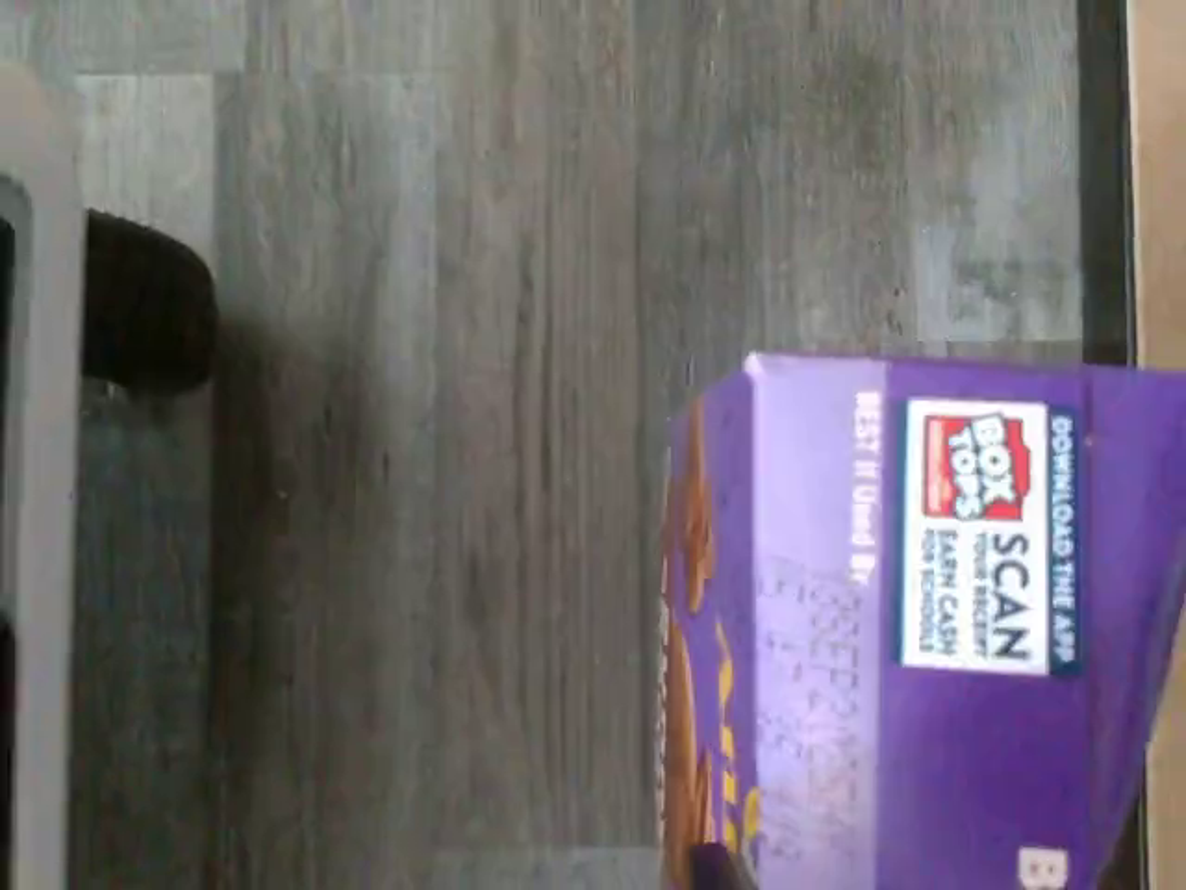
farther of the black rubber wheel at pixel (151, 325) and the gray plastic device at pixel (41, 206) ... the black rubber wheel
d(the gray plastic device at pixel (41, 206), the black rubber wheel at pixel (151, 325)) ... 13.7 cm
